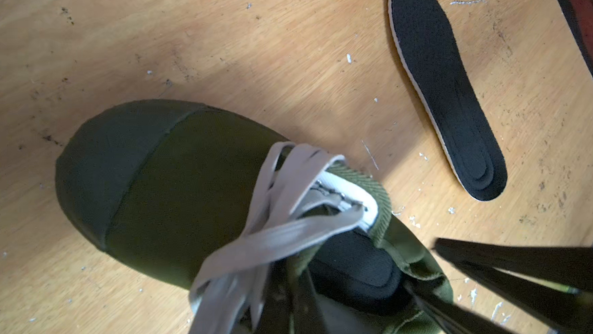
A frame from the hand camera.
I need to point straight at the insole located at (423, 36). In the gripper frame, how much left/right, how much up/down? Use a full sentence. It's 5.7 inches to the right and 2.6 inches up in the gripper's frame.
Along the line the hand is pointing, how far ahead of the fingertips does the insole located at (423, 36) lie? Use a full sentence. Measured along the approach axis, the fingertips are short of the insole located at (423, 36) by 7.6 inches.
